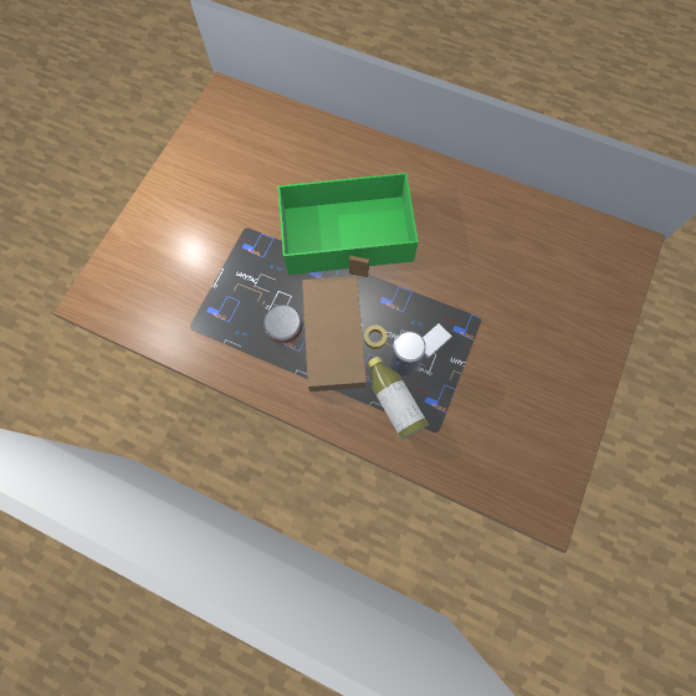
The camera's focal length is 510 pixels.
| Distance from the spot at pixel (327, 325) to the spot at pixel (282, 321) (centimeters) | 10.4 |
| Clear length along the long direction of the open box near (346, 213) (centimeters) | 29.4 |
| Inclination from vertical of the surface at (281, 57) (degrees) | 0 |
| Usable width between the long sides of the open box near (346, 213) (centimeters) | 17.5 |
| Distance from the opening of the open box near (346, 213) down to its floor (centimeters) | 8.9 |
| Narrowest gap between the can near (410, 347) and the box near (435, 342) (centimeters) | 1.1 |
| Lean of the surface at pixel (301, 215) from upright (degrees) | 90 |
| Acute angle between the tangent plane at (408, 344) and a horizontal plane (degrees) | 0 |
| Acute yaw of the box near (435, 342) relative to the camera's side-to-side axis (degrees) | 42 |
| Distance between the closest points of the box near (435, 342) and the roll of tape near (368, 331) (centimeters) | 6.6 |
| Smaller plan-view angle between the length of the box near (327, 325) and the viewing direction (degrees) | 1 |
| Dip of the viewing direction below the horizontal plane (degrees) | 72 |
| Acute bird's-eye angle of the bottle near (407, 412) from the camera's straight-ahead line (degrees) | 25 |
